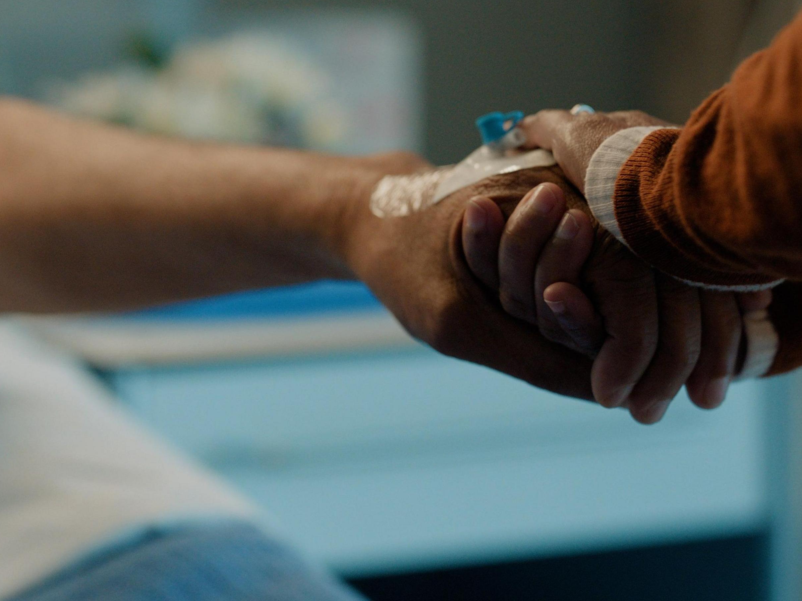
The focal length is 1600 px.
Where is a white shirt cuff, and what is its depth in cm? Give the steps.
Pixel: (607, 182)
Endpoints: (595, 152), (732, 292)
Apparent size = sqrt((732 - 595)^2 + (292 - 152)^2) = 196 px
Real size ≈ 8.2 cm
Distance = focal length * real size / apparent size = 1600 * 8.2 / 196 = 66.9 cm
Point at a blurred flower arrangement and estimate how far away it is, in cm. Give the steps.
Pixel: (214, 93)
Endpoints: (54, 86), (341, 109)
Apparent size = sqrt((341 - 54)^2 + (109 - 86)^2) = 288 px
Real size ≈ 24.2 cm
Distance = focal length * real size / apparent size = 1600 * 24.2 / 288 = 134.4 cm
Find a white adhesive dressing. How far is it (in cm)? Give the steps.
Pixel: (455, 176)
Endpoints: (371, 205), (545, 149)
Apparent size = sqrt((545 - 371)^2 + (205 - 149)^2) = 183 px
Real size ≈ 8.4 cm
Distance = focal length * real size / apparent size = 1600 * 8.4 / 183 = 73.4 cm
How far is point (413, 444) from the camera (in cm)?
121.1
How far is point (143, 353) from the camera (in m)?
1.154
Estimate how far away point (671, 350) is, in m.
0.695
